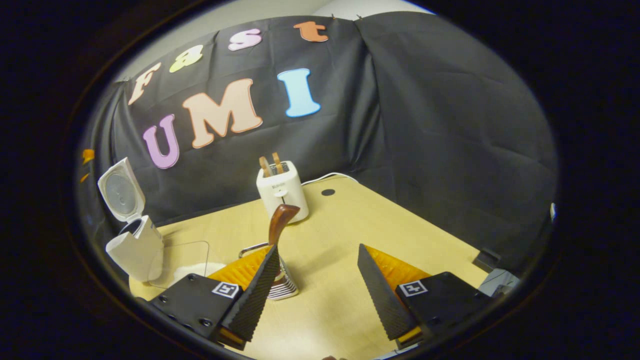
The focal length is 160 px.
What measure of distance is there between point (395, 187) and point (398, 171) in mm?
118

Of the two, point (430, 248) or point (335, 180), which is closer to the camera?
point (430, 248)

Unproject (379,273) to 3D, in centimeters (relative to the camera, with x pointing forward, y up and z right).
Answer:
(8.8, -6.9, 4.2)

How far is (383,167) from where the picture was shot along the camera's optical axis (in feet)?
2.82

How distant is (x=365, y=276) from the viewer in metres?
0.11

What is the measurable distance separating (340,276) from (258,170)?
65.2 cm

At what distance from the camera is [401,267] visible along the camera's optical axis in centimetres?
9.3

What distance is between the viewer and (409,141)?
69.1 cm

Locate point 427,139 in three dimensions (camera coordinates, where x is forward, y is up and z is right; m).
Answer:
(0.597, 0.240, 0.506)

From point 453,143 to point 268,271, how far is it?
773mm

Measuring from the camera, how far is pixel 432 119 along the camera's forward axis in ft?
1.74

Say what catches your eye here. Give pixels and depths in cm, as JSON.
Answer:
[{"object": "wooden spoon", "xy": [280, 223], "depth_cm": 20.0}, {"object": "chopstick holder", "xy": [283, 285], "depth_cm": 20.9}]

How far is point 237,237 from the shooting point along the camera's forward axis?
17.29 inches

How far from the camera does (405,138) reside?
0.71 metres

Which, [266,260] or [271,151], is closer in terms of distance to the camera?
[266,260]

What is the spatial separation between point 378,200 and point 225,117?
2.588ft

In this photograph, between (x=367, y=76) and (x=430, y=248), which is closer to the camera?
(x=430, y=248)

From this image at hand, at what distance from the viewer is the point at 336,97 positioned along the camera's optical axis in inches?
27.89
